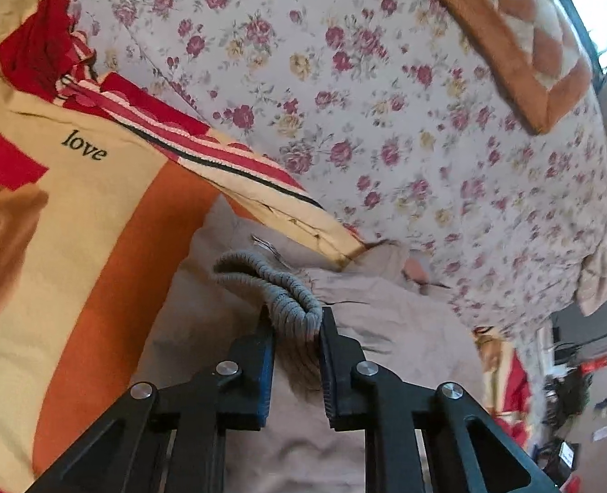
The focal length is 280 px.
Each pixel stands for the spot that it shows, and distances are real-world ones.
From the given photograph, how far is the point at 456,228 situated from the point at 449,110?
169mm

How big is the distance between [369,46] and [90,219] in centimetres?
31.1

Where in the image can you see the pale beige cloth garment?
[311, 448]

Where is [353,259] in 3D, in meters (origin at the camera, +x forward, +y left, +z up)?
(0.314, -0.057, -0.015)

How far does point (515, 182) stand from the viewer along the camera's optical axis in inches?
14.01

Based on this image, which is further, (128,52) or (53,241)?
(128,52)

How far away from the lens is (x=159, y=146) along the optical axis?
0.225 m

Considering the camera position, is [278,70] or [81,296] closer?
[81,296]

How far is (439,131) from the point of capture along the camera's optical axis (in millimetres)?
300

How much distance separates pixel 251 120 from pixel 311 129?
6.3 cm

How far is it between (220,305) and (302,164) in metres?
0.189

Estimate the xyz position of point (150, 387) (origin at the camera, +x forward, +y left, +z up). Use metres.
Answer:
(0.065, 0.044, -0.041)

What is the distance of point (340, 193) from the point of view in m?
0.320

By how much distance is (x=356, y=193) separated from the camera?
32.1 cm

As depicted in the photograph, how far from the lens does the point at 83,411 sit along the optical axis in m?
0.105

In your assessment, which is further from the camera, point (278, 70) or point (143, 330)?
point (278, 70)

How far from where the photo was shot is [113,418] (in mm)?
51

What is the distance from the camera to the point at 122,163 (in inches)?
7.73
